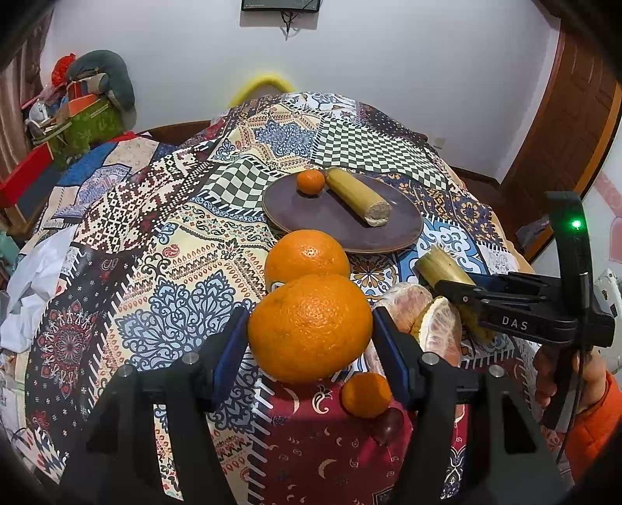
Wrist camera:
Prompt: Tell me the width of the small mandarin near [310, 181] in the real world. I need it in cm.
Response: 3.8 cm

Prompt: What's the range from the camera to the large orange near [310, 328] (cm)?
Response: 9.1 cm

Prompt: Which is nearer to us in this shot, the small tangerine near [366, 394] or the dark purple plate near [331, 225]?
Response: the small tangerine

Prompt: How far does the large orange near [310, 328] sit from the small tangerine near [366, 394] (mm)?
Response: 77 mm

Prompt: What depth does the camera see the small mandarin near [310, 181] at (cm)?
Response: 29.8 cm

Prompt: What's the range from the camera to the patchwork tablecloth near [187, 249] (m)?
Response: 0.205 m

